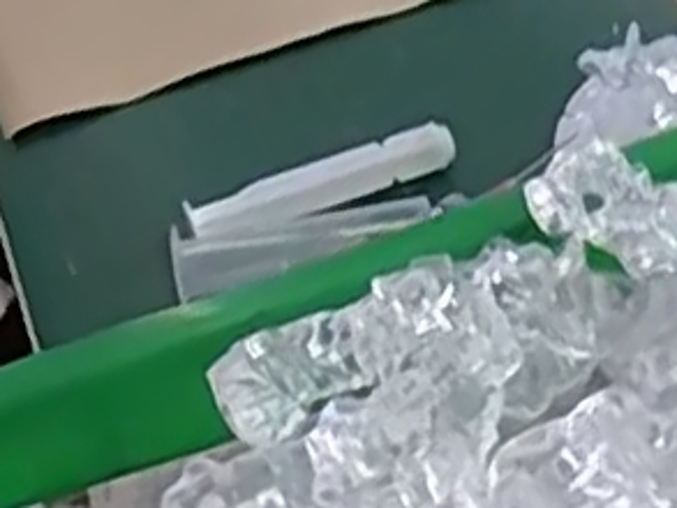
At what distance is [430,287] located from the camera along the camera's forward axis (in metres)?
0.353

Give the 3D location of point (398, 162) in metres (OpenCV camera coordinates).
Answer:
(0.023, -0.034, 0.518)

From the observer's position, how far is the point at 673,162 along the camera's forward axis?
1.281ft

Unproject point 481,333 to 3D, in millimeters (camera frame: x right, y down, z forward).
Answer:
(38, 21, 362)

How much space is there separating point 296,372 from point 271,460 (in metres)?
0.028

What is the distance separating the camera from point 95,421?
37.7 cm

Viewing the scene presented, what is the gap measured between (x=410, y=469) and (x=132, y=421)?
0.276ft

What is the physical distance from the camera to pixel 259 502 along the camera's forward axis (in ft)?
1.153

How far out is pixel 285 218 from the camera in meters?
0.515

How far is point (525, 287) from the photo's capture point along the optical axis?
1.222 ft

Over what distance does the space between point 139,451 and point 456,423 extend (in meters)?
0.092

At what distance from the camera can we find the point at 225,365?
0.358m

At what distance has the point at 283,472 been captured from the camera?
37.0cm

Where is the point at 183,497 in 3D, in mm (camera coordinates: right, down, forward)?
(-40, 63, 361)

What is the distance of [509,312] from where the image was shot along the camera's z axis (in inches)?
14.36
